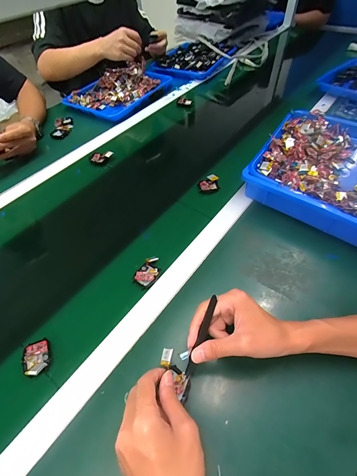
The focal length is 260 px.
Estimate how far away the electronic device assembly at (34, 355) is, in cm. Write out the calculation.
Endpoints: (36, 341), (36, 376)
True size ≈ 5.0 cm
Size in the image = 376 - 341 = 35 px
Depth = focal length × true size / size in the image = 260 × 5.0 / 35 = 37.1 cm
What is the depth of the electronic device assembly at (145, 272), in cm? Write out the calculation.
Endpoints: (158, 257), (136, 283)
True size ≈ 5.9 cm
Size in the image = √((158 - 136)² + (283 - 257)²) = 34 px
Depth = focal length × true size / size in the image = 260 × 5.9 / 34 = 45.1 cm
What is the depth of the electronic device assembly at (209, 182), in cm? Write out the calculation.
Endpoints: (197, 185), (219, 185)
True size ≈ 5.0 cm
Size in the image = 219 - 197 = 22 px
Depth = focal length × true size / size in the image = 260 × 5.0 / 22 = 59.1 cm
